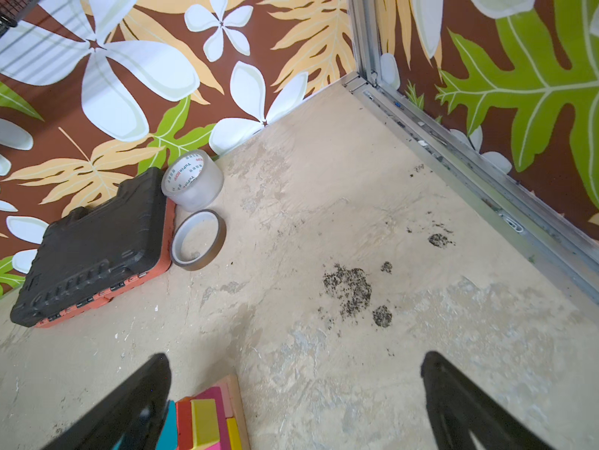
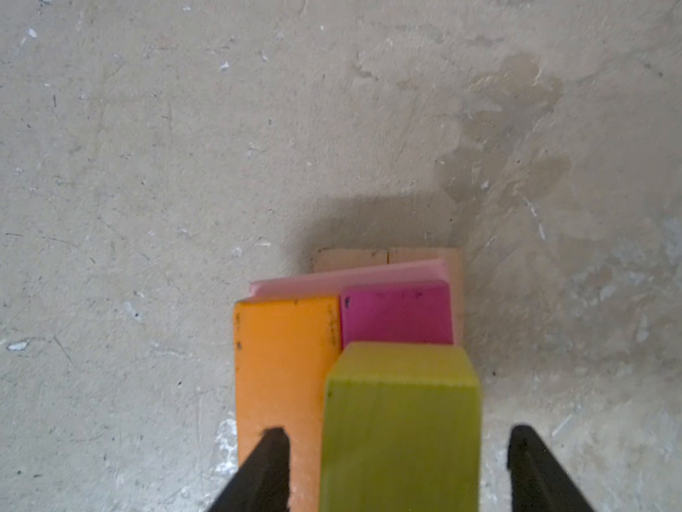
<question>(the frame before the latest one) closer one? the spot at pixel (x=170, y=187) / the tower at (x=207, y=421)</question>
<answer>The tower at (x=207, y=421) is closer to the camera.</answer>
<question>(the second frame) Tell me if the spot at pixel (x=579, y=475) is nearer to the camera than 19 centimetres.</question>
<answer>yes</answer>
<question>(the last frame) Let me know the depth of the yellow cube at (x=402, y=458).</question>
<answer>Looks like 8.5 centimetres.</answer>
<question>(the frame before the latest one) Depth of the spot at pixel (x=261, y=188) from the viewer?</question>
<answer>40.3 centimetres or so.</answer>
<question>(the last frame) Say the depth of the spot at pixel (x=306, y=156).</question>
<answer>Roughly 16.4 centimetres.</answer>
